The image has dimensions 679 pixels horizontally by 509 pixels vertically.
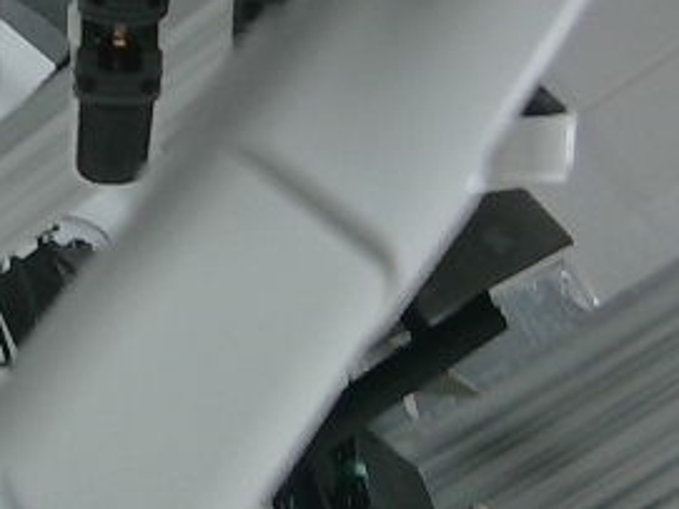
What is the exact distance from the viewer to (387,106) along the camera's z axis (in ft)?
0.242

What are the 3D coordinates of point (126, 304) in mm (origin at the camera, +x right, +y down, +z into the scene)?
(-14, 3, 73)

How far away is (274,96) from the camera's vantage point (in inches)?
2.96

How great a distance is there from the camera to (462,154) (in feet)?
0.254

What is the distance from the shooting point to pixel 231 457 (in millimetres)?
74

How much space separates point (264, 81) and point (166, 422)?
0.023 metres

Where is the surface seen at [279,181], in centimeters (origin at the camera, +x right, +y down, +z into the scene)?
(-0.4, -0.5, 7.4)

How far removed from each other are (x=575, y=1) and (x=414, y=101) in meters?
0.015

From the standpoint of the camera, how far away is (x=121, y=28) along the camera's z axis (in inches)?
8.39

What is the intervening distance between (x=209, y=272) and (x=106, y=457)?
1.3 cm

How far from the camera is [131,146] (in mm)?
233

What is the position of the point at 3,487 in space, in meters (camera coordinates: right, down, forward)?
(-0.021, 0.015, 0.073)

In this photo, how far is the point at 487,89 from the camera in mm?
77

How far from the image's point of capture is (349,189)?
0.073 m

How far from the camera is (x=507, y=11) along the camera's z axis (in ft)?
0.250

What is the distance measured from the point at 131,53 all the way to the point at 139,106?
0.011m
